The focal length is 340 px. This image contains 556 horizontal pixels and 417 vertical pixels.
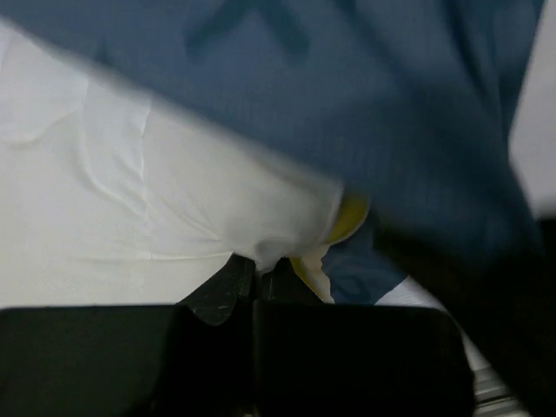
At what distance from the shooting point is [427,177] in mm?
184

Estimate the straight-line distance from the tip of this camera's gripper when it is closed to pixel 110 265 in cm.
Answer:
22.7

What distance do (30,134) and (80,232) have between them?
0.328 feet

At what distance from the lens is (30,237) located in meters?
0.32

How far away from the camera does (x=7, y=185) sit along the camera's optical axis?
31.4 cm

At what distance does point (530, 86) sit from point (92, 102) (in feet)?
1.28

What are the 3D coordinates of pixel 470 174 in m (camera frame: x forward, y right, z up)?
(0.188, 0.107, 0.021)

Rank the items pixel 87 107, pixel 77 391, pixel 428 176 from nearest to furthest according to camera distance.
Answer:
pixel 77 391
pixel 428 176
pixel 87 107

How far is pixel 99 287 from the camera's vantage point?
1.043 feet

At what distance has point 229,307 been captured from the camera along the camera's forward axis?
0.08 meters

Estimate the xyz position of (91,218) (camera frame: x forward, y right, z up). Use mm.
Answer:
(313, -172, -6)

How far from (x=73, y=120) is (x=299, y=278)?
11.72 inches

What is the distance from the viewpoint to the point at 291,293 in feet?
0.29

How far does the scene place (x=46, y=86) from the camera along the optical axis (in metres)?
0.30

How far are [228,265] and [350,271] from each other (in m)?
0.10

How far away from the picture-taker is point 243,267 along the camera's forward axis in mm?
110

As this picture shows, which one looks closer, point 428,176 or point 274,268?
point 274,268

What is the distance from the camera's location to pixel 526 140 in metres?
0.31

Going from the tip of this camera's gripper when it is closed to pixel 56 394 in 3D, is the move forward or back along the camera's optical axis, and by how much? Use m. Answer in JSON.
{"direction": "back", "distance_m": 0.120}

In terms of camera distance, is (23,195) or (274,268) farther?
(23,195)

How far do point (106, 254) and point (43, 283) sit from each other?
0.222ft

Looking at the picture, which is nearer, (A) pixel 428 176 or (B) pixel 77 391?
(B) pixel 77 391

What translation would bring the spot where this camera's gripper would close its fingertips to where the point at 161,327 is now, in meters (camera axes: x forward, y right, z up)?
(-0.114, -0.006, 0.005)

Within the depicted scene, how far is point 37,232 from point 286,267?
30.8 cm

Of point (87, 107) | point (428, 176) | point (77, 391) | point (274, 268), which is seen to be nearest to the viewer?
point (77, 391)

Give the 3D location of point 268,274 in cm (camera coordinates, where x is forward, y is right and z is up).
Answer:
(10.5, -0.3, -1.9)

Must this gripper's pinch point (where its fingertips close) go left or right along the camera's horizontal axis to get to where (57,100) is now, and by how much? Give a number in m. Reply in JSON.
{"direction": "left", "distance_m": 0.193}
